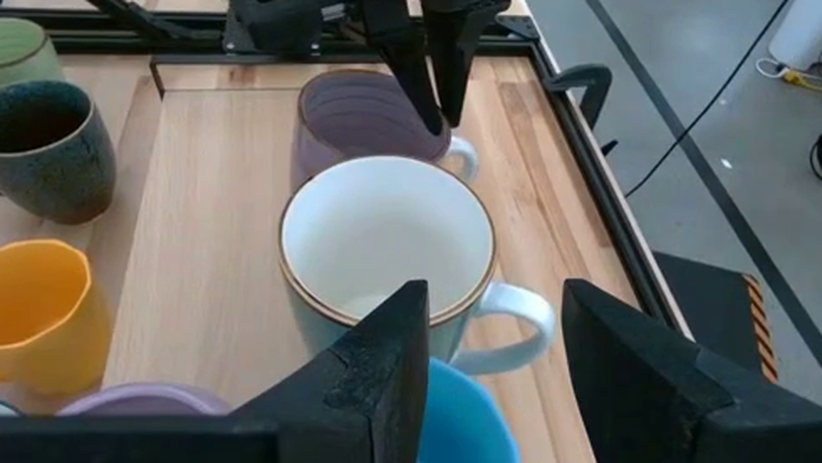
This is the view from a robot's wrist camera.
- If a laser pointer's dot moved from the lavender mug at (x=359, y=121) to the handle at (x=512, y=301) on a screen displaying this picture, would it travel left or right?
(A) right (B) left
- (A) right
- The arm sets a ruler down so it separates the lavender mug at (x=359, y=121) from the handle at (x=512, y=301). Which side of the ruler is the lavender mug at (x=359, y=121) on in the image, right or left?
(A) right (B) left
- (B) left
